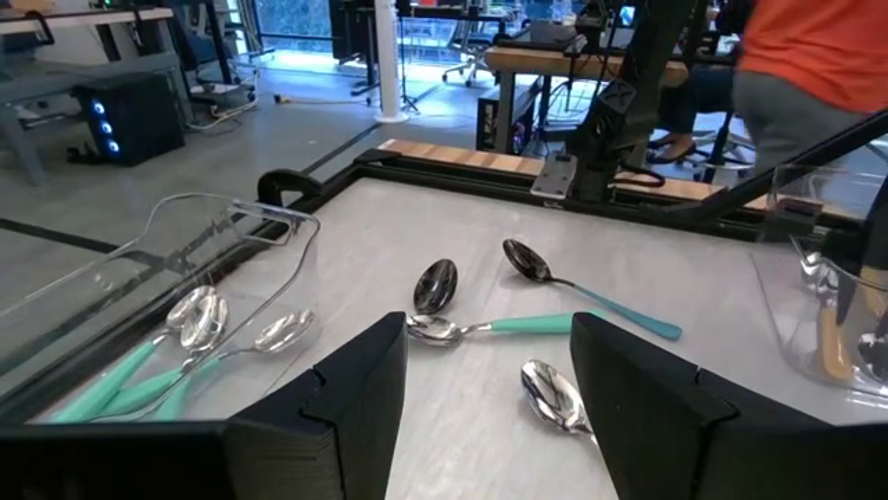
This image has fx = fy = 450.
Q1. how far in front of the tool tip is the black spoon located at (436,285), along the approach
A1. about 31 cm

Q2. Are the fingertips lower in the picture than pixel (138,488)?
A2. no

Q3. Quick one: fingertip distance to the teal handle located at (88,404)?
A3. about 36 cm

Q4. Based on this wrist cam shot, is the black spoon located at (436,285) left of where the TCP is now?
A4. yes

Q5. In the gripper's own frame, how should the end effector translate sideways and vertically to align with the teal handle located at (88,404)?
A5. left by 27 cm, then down by 16 cm

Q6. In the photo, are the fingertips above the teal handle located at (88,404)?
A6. yes

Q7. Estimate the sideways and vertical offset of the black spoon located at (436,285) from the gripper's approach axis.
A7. left by 2 cm, then down by 12 cm

